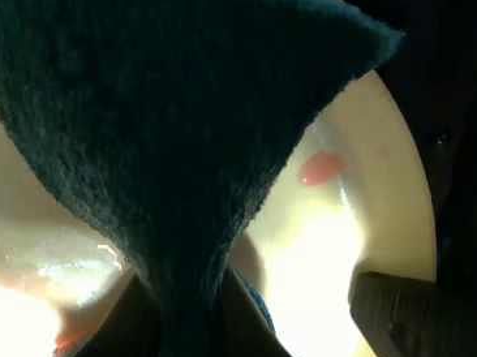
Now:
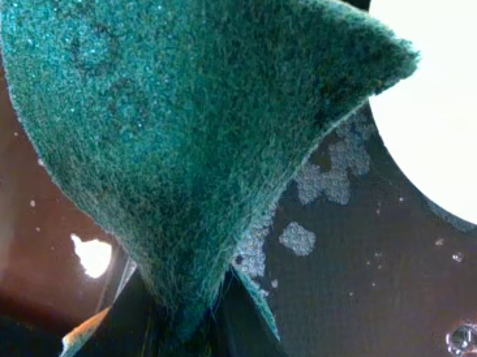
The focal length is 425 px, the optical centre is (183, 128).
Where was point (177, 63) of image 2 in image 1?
moved
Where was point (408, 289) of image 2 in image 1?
out of view
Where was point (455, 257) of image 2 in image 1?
out of view
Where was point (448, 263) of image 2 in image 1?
out of view
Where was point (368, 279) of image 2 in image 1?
out of view
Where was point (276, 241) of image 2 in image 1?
out of view
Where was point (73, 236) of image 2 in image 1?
out of view
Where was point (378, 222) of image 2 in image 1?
out of view
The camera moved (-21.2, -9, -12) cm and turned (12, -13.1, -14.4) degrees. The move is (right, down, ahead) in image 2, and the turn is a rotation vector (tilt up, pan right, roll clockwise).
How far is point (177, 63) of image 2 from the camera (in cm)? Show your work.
Same point in image 1: it moved, so can't triangulate
Depth by eye ≈ 6.4 cm
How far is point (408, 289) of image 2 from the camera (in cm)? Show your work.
Same point in image 1: out of view, so can't triangulate
Depth by eye ≈ 22.3 cm
